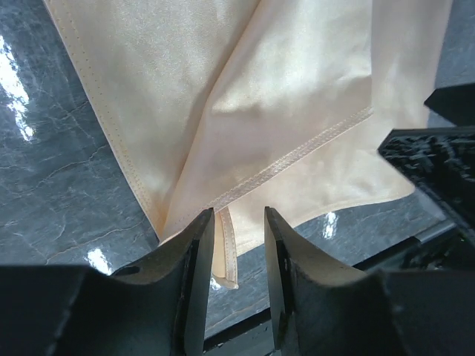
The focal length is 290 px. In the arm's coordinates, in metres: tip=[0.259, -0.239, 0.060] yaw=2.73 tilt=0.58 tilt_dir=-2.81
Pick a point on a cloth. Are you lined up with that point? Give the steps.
Cloth: at (236, 107)
Where the gripper would land: (213, 184)
Offset right in the picture ~ 0.022 m
Offset up in the picture ~ 0.041 m
Picture right, in the arm's axes = (cos(yaw), sin(yaw)) = (cos(2.73), sin(2.73)) = (-0.916, 0.400)
Picture up, in the arm's axes = (-sin(yaw), cos(yaw)) = (-0.400, -0.916)
Move = offset right * picture right + offset up * picture up = 0.022 * (-0.916, 0.400) + 0.041 * (-0.400, -0.916) = (-0.037, -0.029) m
New position = tip + move = (0.259, -0.239) + (-0.037, -0.029) = (0.222, -0.268) m
Distance to move = sqrt((-0.037)**2 + (-0.029)**2) = 0.047 m
Lined up (within 0.02 m)? 0.047 >= 0.02, so no
